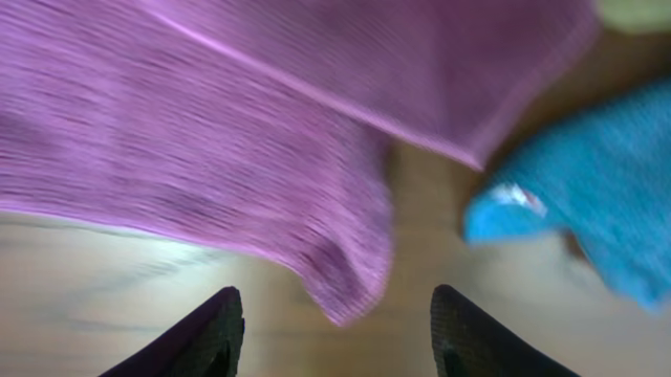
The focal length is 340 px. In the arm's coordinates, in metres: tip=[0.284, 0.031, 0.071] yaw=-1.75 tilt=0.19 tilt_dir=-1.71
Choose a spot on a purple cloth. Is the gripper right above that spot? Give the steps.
Purple cloth: at (201, 114)
Where the gripper would land: (301, 188)
Offset right in the picture ~ -0.043 m
Offset up in the picture ~ 0.039 m
Picture right, in the arm's axes = (cos(yaw), sin(yaw)) = (cos(-1.75), sin(-1.75)) = (-0.178, -0.984)
Picture up, in the arm's axes = (-sin(yaw), cos(yaw)) = (0.984, -0.178)
Move = offset right * picture right + offset up * picture up = -0.043 * (-0.178, -0.984) + 0.039 * (0.984, -0.178) = (0.046, 0.035) m
Target = tip + move = (0.284, 0.031) + (0.046, 0.035) = (0.330, 0.066) m
Length of the move = sqrt(0.046**2 + 0.035**2) = 0.058 m
Lined up (within 0.02 m)? 0.058 >= 0.02, so no
